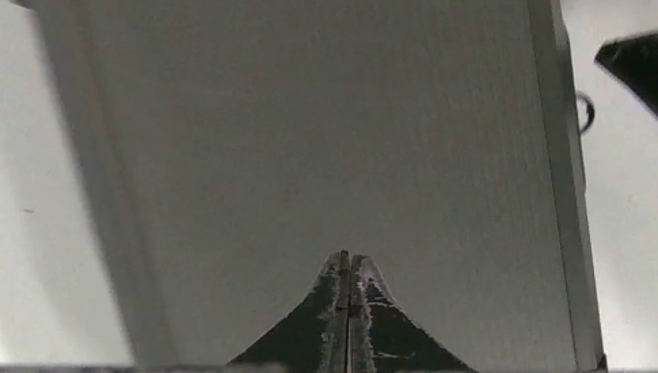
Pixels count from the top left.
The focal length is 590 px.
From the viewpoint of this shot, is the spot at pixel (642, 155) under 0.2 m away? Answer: nope
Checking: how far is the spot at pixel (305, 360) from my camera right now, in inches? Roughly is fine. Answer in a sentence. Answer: Measured from the camera, the spot at pixel (305, 360) is 3 in away.
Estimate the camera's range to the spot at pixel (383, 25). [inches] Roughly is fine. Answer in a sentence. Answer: The spot at pixel (383, 25) lies at roughly 9 in from the camera.
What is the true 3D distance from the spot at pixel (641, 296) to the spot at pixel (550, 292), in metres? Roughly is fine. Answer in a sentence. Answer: The estimated distance from the spot at pixel (550, 292) to the spot at pixel (641, 296) is 0.18 m.
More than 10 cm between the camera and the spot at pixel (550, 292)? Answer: yep
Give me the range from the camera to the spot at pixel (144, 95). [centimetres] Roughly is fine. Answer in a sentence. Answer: The spot at pixel (144, 95) sits 23 cm from the camera.
